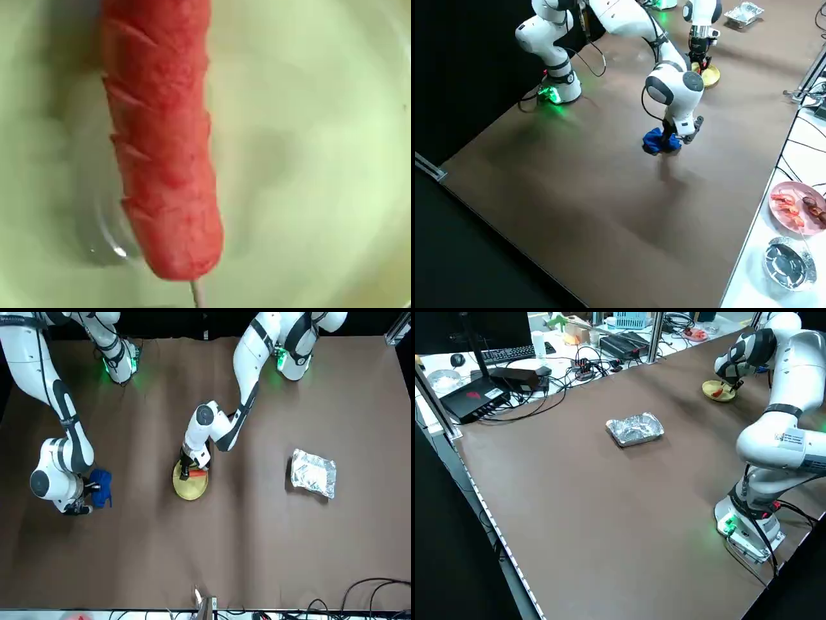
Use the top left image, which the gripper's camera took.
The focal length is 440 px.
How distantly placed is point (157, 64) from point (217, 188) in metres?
0.061

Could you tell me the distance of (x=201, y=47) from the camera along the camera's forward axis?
10.9cm

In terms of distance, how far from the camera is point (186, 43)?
0.105m

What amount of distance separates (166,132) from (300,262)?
93mm

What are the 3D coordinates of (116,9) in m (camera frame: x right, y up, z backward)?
(-0.020, 0.033, -0.103)

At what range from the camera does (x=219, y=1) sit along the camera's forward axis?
0.419 ft

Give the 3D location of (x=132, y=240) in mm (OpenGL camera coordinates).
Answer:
(-27, -31, -155)

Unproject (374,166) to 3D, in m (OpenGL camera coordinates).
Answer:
(0.061, -0.005, -0.161)

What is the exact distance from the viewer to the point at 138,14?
10.1 cm

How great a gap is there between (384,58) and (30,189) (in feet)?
0.394

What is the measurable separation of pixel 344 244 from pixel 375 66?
0.228 ft

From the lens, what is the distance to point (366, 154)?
158mm

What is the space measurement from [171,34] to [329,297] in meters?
0.131

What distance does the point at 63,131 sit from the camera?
0.134 m

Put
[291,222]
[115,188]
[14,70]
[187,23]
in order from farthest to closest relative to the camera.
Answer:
[291,222]
[115,188]
[14,70]
[187,23]

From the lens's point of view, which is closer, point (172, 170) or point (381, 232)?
point (172, 170)

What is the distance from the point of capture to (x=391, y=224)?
170mm

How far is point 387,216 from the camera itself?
169mm

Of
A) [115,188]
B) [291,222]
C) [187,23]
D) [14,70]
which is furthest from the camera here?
[291,222]

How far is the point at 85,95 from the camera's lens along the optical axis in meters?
0.131

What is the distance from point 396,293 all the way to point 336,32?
0.104 meters

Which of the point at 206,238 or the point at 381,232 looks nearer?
the point at 206,238

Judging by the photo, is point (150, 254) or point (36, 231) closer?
point (150, 254)
